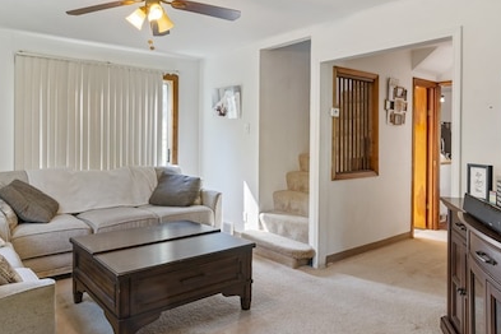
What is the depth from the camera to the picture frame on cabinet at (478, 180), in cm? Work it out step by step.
Opposite edges: (480, 164), (480, 199)
True size across the line of sight: about 21.3 cm
Size in the image = 199 - 164 = 35 px
Focal length: about 380 px
Depth = focal length * true size / size in the image = 380 * 21.3 / 35 = 231.3 cm
